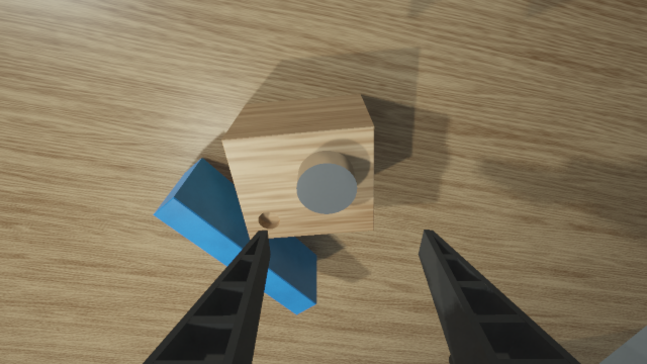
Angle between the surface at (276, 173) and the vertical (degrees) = 90
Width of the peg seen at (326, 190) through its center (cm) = 4
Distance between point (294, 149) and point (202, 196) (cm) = 11
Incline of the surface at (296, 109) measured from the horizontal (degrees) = 90
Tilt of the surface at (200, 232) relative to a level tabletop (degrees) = 0
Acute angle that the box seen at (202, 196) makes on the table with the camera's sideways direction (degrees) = 50
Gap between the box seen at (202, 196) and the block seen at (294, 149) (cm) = 2
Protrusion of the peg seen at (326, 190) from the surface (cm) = 2
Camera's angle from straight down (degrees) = 32
